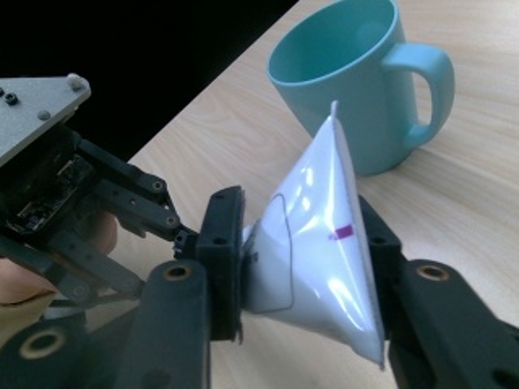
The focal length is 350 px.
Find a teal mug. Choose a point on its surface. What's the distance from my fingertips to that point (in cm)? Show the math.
Where the fingertips would meet: pixel (280, 214), depth ≈ 11.2 cm
Teal mug: pixel (339, 54), depth ≈ 26.8 cm
Forward = object depth - fingertip depth = 26.8 - 11.2 = 15.6 cm
Right of the fingertips ≈ 5.8 cm
Down from the fingertips ≈ -11.3 cm
Distance = √(forward² + right² + down²) = √(15.6² + 5.8² + (-11.3)²) = 20.1 cm
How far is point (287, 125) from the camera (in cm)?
36.0
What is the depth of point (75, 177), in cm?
18.5
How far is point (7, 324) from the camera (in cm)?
25.2
